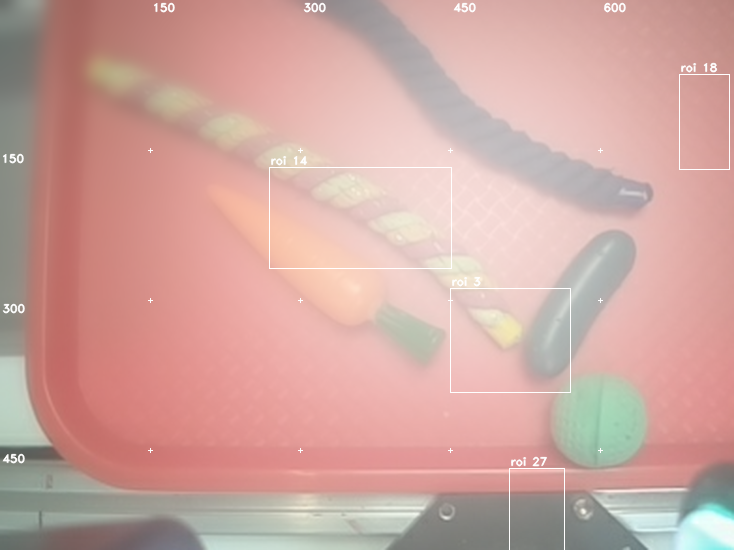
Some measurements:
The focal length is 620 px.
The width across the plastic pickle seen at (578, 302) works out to 22 millimeters.
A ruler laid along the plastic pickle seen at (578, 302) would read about 71 millimeters.
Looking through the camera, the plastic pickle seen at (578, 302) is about 263 millimeters away.
